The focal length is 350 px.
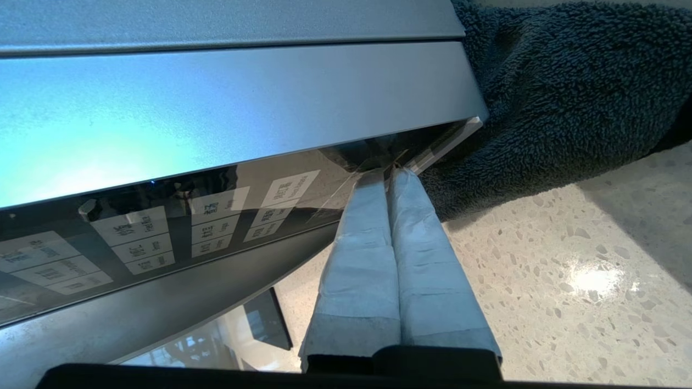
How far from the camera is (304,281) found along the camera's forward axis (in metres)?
0.40

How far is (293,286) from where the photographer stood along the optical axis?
1.443 feet

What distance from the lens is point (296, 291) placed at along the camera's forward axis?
1.428 ft

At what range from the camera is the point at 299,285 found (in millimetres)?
419
